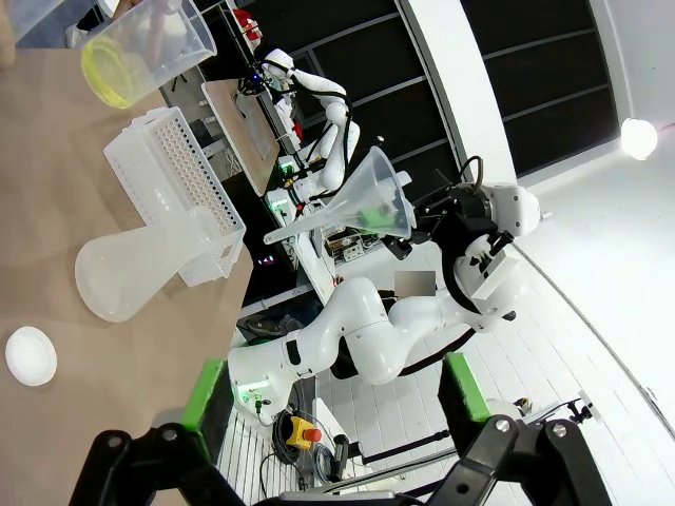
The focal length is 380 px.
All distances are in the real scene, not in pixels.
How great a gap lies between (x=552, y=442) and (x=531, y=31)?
5.643 meters

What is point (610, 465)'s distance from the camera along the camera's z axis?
1750 mm

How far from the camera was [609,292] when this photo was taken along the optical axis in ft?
9.407

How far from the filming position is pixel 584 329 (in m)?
2.706

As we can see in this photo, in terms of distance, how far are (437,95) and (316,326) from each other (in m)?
4.543

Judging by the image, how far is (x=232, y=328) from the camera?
70.1cm

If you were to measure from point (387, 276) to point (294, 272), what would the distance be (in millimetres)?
2091

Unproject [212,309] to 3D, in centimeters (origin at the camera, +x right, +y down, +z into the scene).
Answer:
(-21.9, 8.8, 65.1)

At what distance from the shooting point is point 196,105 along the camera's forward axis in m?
3.794

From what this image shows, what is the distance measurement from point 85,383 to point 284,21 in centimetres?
488.5

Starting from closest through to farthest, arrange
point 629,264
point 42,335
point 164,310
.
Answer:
point 42,335, point 164,310, point 629,264

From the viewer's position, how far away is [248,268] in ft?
2.955

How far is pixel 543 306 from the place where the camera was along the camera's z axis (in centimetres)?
310.1

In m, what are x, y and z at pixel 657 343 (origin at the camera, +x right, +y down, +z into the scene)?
(2.599, 0.673, 2.228)

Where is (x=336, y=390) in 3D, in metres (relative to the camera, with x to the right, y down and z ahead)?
(0.012, 1.193, 3.343)

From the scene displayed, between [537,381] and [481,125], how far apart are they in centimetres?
327.3

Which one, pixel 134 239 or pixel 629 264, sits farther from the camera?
pixel 629 264

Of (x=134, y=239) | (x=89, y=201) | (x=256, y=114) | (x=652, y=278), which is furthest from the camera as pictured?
(x=652, y=278)

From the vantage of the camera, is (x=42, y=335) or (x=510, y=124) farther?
(x=510, y=124)

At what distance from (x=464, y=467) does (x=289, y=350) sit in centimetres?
79.4

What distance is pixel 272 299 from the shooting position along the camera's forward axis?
2159 mm

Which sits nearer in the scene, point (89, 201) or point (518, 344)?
point (89, 201)

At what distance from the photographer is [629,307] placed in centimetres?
263.3
